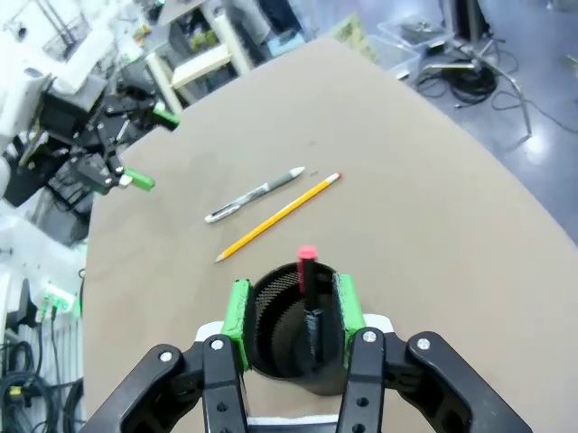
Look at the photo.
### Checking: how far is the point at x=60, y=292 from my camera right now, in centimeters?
60.7 cm

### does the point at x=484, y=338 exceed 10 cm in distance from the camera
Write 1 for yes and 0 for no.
1

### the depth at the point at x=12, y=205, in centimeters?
146.1 cm

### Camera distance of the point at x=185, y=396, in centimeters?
8.5 cm

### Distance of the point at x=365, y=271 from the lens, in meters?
0.309 m

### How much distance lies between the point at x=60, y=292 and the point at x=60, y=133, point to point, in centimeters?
49.4 cm

